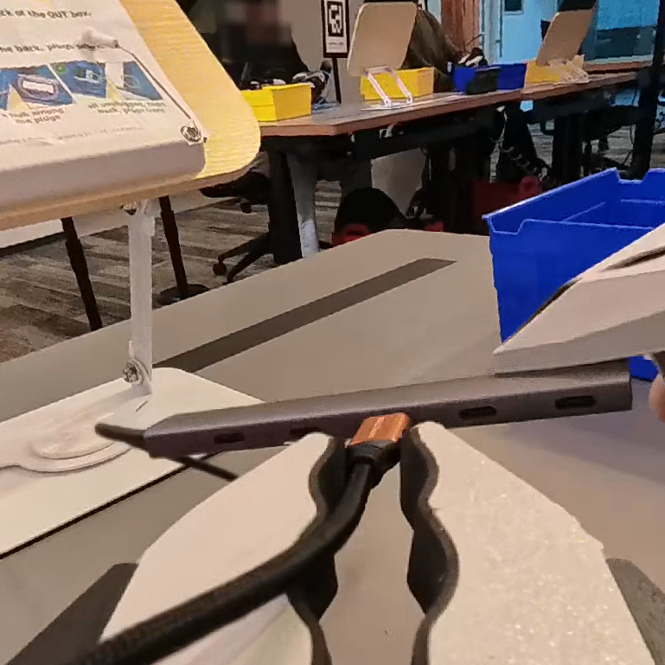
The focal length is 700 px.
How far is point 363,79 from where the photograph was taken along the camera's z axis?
292.4 centimetres

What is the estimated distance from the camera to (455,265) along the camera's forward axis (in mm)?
819

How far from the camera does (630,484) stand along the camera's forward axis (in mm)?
358

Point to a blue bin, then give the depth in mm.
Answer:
(556, 242), 485 mm

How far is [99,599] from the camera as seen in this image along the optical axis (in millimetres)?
84

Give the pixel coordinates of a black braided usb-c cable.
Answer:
(98,664)

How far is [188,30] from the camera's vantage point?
1.736 ft

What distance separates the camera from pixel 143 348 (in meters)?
0.517

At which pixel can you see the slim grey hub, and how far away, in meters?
[259, 420], 0.176 meters
